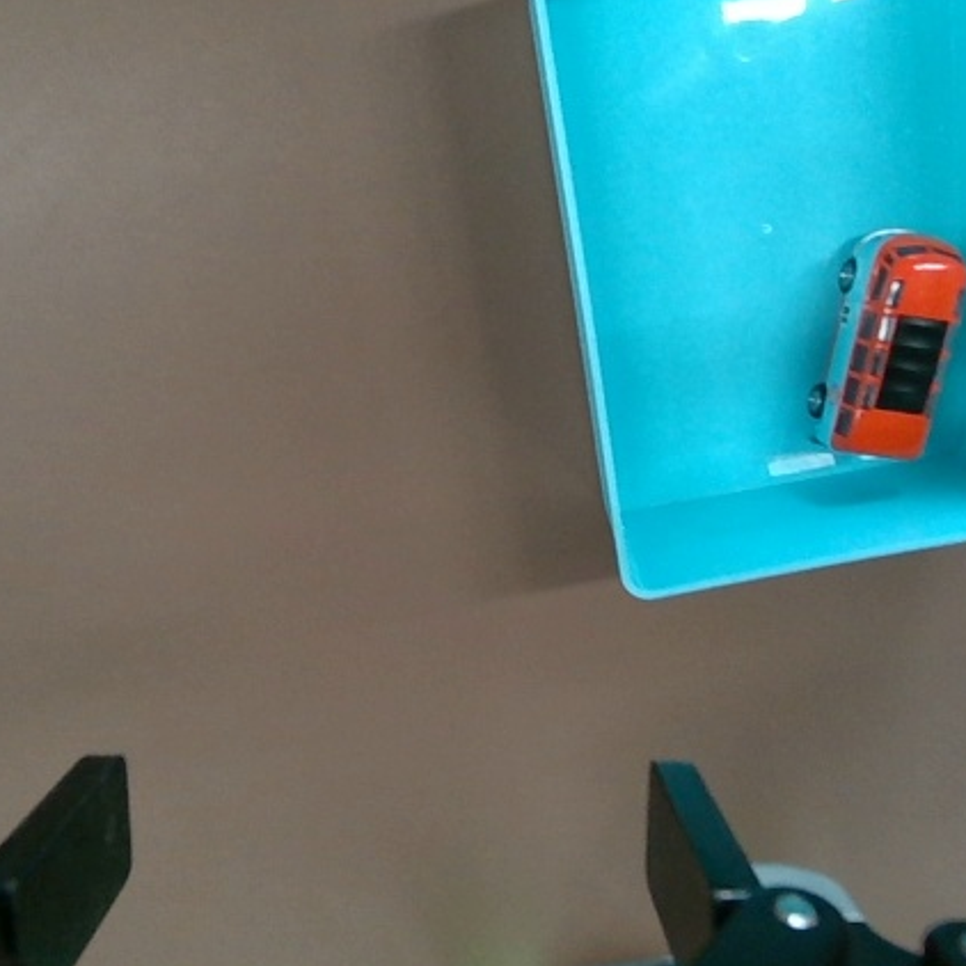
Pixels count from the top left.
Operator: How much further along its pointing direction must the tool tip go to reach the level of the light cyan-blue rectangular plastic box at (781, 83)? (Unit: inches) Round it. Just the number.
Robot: 13
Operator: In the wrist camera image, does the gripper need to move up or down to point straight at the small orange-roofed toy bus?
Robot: up
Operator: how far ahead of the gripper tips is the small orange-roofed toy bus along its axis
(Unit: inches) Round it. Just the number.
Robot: 12
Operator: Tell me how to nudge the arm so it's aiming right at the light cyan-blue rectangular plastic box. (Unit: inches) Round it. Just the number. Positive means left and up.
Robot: (-8, 9)
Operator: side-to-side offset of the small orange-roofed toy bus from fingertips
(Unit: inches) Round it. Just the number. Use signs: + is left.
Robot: -10
